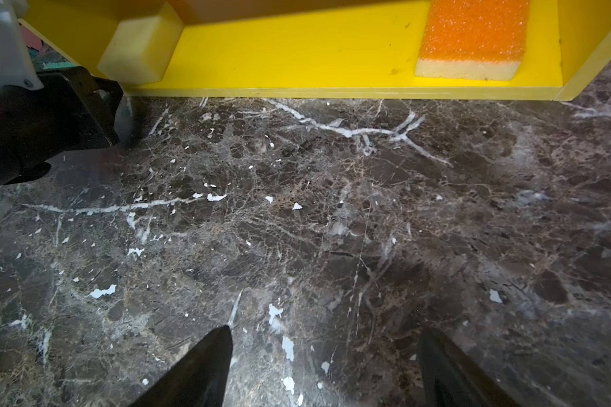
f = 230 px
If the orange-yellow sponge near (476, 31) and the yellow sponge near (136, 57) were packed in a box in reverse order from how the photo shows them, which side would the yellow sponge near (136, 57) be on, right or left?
right

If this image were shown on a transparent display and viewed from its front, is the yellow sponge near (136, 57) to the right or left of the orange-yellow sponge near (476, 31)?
left

